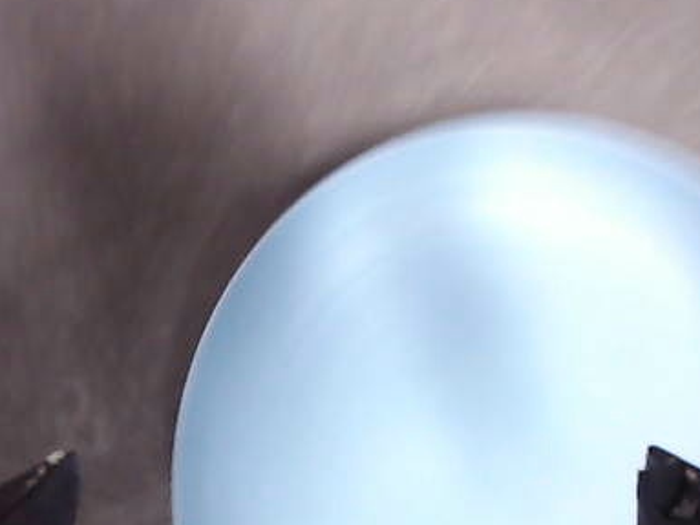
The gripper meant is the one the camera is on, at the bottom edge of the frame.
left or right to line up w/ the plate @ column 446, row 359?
Easy: right.

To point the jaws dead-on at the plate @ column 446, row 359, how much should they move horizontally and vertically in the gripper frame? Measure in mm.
Go 26 mm right and 34 mm down.

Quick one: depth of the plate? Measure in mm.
It's 258 mm away.

